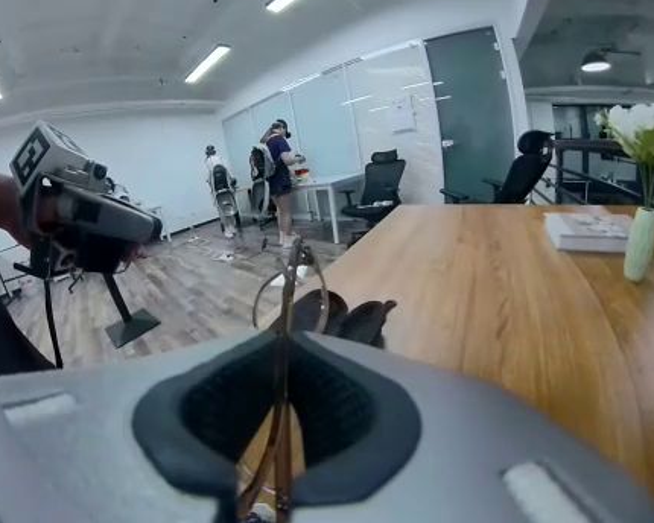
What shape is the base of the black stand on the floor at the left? It is a flat, four-sided plate.
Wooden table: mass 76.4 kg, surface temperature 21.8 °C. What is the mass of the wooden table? 76.4 kg
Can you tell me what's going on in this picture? A gripper holds a pair of glasses beside a wooden table in a bright office, where two people wearing backpacks stand in the background near a white desk.
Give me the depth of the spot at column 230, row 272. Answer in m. 2.39 m
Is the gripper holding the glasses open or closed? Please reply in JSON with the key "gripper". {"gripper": "closed"}
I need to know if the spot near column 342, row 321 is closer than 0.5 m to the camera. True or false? true
